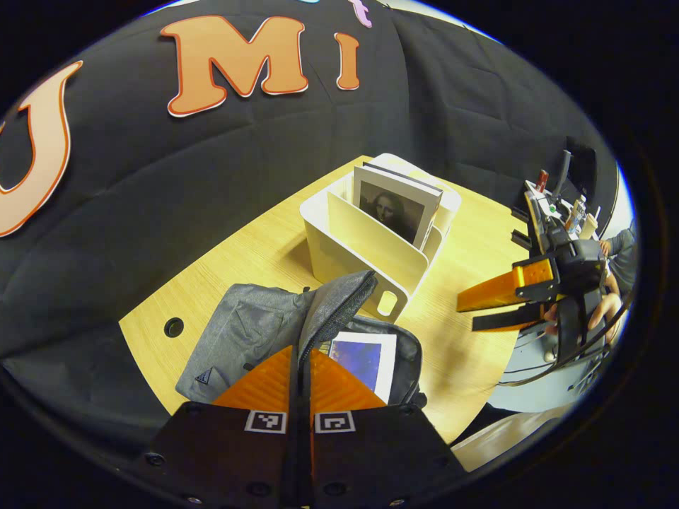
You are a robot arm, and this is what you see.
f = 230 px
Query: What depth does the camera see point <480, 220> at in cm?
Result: About 71.3cm.
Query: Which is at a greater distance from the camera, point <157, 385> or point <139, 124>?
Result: Point <157, 385>.
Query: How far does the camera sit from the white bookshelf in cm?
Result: About 47.3cm.
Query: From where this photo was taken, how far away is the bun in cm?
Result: I can't spot any bun.
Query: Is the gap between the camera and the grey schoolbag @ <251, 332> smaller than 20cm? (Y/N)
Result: N.
